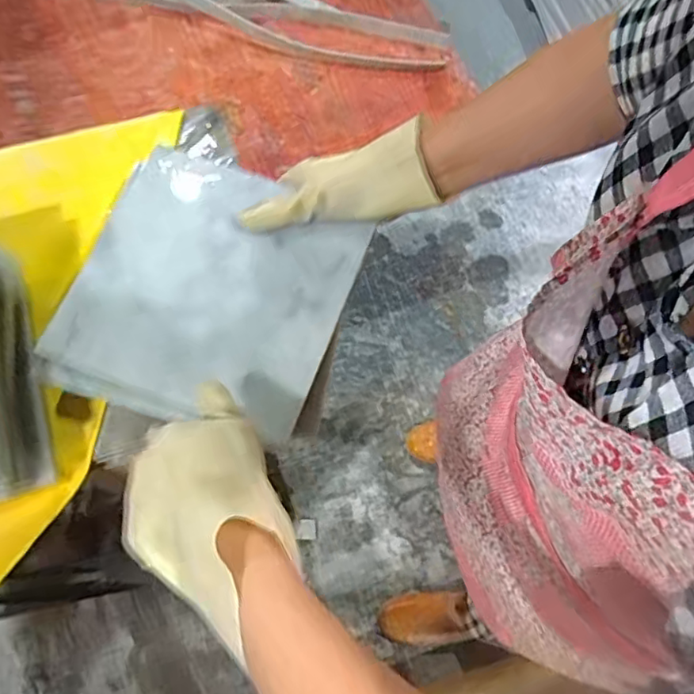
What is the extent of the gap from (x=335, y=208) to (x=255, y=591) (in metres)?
0.30

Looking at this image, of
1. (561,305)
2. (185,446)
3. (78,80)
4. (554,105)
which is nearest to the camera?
(561,305)

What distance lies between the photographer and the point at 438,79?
129.0 cm

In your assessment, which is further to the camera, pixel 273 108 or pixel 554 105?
pixel 273 108

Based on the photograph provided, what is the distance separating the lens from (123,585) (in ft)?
3.70

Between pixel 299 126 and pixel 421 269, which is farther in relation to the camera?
pixel 421 269

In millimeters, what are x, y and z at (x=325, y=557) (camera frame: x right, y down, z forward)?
(-42, 408, 1164)

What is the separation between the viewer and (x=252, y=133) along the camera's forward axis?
1.22 meters

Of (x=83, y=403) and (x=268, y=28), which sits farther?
(x=268, y=28)

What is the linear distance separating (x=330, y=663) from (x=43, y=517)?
28.9 cm

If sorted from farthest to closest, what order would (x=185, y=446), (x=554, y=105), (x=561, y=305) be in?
(x=554, y=105), (x=185, y=446), (x=561, y=305)

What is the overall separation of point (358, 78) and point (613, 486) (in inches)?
48.61

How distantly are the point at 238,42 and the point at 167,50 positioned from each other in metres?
0.15

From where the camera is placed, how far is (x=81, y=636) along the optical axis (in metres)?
0.86

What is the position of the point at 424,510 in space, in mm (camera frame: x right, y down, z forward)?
(152, 323, 1184)

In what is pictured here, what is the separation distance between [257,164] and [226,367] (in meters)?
0.86

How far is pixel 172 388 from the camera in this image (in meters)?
0.44

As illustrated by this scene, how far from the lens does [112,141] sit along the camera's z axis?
551 millimetres

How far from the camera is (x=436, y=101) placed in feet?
4.12

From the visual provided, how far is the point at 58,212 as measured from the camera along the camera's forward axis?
522 millimetres

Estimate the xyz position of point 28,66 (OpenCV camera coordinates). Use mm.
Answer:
(-644, -568, 1215)

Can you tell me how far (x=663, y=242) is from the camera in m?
0.26

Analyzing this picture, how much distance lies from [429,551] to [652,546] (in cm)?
98.3
